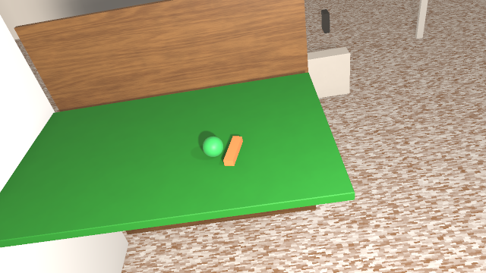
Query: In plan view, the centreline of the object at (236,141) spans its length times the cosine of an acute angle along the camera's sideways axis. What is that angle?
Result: 77°
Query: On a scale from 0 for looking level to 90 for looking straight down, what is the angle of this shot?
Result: 37°
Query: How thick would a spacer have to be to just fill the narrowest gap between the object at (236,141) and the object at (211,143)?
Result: 0.6 inches
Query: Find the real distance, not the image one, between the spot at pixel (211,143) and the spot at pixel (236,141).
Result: 3.6 inches
